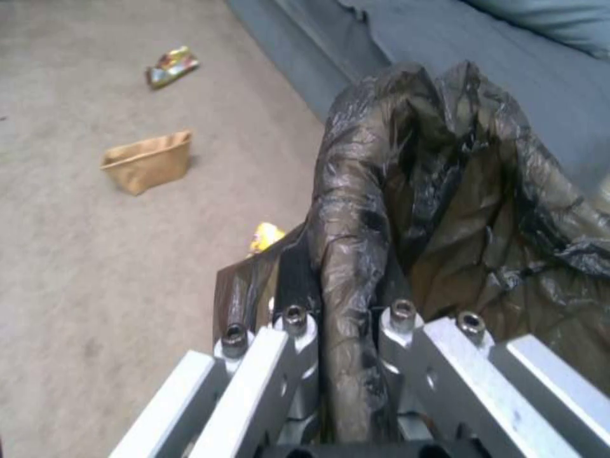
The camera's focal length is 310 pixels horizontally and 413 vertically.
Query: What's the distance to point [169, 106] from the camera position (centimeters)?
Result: 90.6
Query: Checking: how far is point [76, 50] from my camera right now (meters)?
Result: 0.998
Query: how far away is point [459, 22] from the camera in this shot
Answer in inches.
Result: 32.7
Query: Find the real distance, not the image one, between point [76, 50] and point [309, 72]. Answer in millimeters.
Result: 755
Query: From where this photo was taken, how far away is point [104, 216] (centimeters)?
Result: 67.0
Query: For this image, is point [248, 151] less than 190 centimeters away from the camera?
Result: Yes
